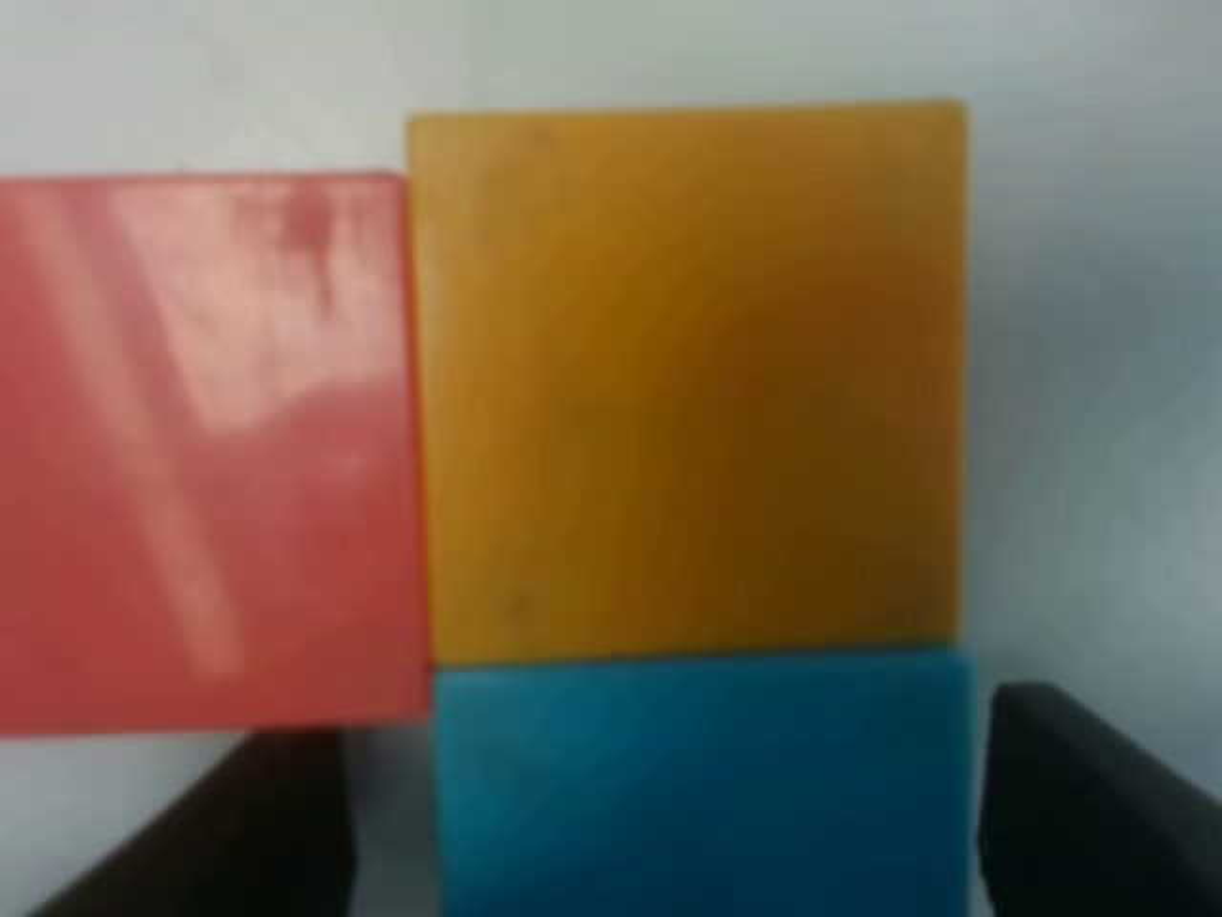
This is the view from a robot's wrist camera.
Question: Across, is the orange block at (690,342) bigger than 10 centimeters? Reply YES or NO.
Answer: NO

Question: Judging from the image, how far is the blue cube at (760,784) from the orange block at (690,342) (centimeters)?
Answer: As the crow flies, the blue cube at (760,784) to the orange block at (690,342) is 4 centimeters.

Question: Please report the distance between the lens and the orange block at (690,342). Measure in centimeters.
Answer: The estimated depth of the orange block at (690,342) from the camera is 9 centimeters.

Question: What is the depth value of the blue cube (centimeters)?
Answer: In camera coordinates, the blue cube has a depth of 9 centimeters.

